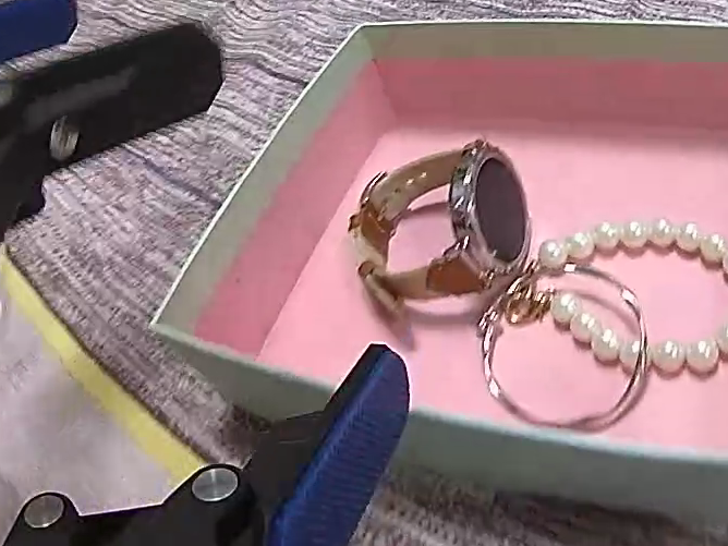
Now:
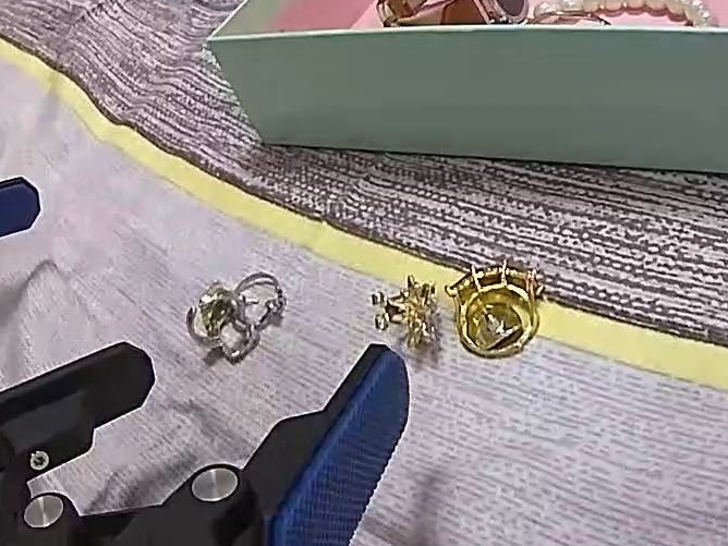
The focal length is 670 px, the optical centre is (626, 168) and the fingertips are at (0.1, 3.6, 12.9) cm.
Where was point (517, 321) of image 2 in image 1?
out of view
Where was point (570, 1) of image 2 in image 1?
[582, 239]
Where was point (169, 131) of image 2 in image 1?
[130, 367]
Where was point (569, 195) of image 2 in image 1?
out of view
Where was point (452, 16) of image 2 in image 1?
[440, 283]
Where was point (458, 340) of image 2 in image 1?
out of view
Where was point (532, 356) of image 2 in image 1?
out of view
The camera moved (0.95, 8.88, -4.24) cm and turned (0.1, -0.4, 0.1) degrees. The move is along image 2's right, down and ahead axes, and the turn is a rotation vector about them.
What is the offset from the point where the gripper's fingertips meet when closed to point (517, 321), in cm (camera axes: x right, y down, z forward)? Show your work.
Match in image 1: out of view, so can't triangulate
Estimated depth ≈ 16.0 cm
Right of the camera ≈ -2.7 cm
Down from the camera ≈ 3.8 cm
Offset = (right, down, depth) - fingertips = (-2.7, 3.8, 16.0) - (0.1, 3.6, 12.9) = (-2.8, 0.2, 3.1) cm
If I closed now, would that point be between the fingertips? no
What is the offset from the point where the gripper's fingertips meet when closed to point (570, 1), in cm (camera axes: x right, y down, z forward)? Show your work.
Match in image 1: (582, 239)
Lens distortion: small
Without the rotation = (582, 239) rotated by (-0.1, 0.4, -0.1) degrees = (587, 240)
Disparity in y = 240 - 1 = 239 px
Pixels from centre = 240 - 168 = 72 px
Depth = (focal length * move down - pixels from centre * move ahead) / disparity = (670 * 8.88 - 72 * (-4.24)) / 239 = (5949.6 - (-305.28)) / 239 = 6254.88 / 239 = 26.2 cm
Right of the camera ≈ -2.2 cm
Down from the camera ≈ -6.7 cm
Offset = (right, down, depth) - fingertips = (-2.2, -6.7, 26.2) - (0.1, 3.6, 12.9) = (-2.3, -10.3, 13.3) cm
If I closed now, would that point be between the fingertips? no
